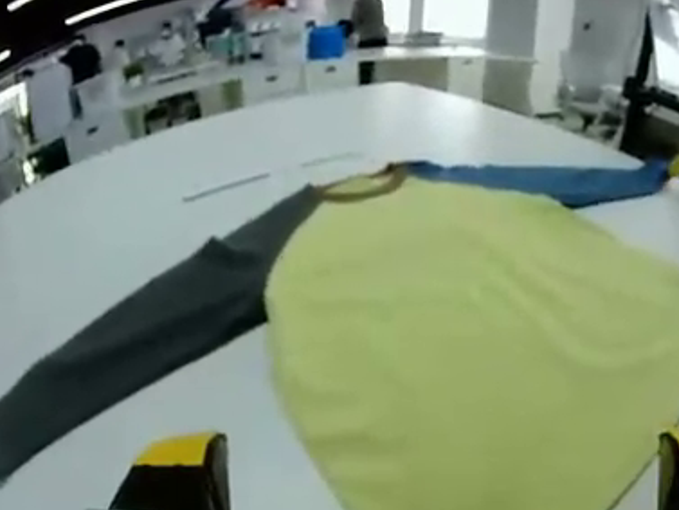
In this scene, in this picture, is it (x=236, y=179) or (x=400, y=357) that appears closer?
(x=400, y=357)

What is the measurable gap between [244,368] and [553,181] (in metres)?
0.44

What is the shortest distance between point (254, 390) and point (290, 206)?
24.8 cm

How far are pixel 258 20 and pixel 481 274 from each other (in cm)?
649.2

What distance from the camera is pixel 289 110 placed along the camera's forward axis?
3.030 feet

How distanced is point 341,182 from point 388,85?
0.82 meters

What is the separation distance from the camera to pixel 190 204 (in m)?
0.50

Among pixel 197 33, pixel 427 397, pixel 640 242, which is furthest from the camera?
pixel 197 33

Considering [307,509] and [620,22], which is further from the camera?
[620,22]

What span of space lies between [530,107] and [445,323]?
3986 mm

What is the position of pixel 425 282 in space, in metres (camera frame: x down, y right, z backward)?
(0.022, 0.070, -0.305)

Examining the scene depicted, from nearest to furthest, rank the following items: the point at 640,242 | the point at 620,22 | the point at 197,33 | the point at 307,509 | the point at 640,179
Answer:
the point at 307,509 → the point at 640,242 → the point at 640,179 → the point at 620,22 → the point at 197,33

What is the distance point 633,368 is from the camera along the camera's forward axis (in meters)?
0.20

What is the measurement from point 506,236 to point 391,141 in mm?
336

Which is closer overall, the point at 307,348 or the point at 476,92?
the point at 307,348

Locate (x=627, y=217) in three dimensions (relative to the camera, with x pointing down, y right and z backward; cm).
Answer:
(-5.3, 34.3, -36.6)

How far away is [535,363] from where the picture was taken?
220 millimetres

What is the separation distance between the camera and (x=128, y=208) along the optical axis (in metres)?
0.53

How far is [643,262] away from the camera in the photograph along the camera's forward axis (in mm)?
290

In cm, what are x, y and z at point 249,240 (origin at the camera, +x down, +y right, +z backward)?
(-1.5, -9.4, -39.1)

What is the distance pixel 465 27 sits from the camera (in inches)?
172.27

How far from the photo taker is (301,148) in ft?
2.08

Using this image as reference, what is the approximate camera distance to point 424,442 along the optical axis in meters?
0.19
